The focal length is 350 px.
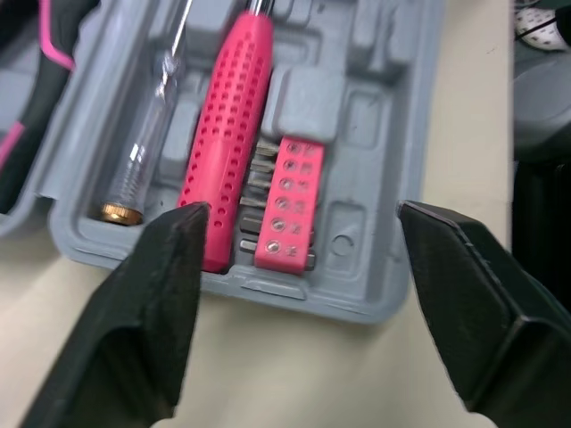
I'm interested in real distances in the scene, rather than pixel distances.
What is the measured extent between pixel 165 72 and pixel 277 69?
45mm

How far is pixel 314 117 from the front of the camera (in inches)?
5.04

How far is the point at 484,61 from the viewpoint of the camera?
0.170m

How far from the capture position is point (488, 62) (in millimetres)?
170

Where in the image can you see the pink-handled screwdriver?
(227, 134)

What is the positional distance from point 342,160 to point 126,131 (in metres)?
0.084

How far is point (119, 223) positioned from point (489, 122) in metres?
0.164

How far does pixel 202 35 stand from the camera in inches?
5.50

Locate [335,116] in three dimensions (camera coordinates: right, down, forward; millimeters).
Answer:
(19, -36, 129)

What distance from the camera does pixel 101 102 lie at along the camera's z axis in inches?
4.73

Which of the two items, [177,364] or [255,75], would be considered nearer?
[177,364]

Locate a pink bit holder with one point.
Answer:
[287, 201]

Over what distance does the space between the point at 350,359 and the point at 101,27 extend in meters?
0.154

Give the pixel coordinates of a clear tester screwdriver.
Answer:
[147,134]

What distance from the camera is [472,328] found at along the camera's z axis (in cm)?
6.5

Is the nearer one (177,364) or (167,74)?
(177,364)

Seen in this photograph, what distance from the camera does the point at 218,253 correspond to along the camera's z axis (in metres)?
0.117

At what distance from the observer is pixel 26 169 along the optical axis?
0.402ft

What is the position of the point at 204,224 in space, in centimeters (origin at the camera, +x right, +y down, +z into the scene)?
(-2.2, 0.3, 9.8)
